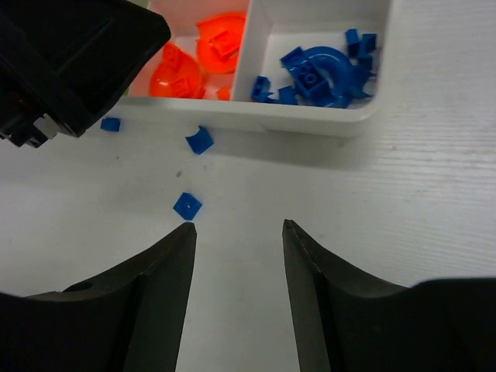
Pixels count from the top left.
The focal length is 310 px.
**Question:** Would the gripper have to move left to line up with the white tray seen at (280, 26)? Reply YES or NO.
**Answer:** NO.

**Question:** Direction to move the blue lego seen at (188, 205) so it's aligned with the gripper (right/left, image frame)?
**Answer:** Right.

**Question:** Suppose the gripper slides to the right. Is it moving away from the orange lego seen at (221, 31)? Reply YES or NO.
**Answer:** YES.

**Question:** In the image, should the white tray seen at (280, 26) move up or down to reach the blue lego seen at (188, 205)?
**Answer:** Down.

**Question:** Picture-wise, does getting the orange lego seen at (221, 31) to the blue lego seen at (188, 205) require moving it down or up?
**Answer:** Down.

**Question:** If the gripper were moved 0.03 metres forward, would its fingertips pass beyond the blue lego seen at (188, 205)? Reply YES or NO.
**Answer:** NO.

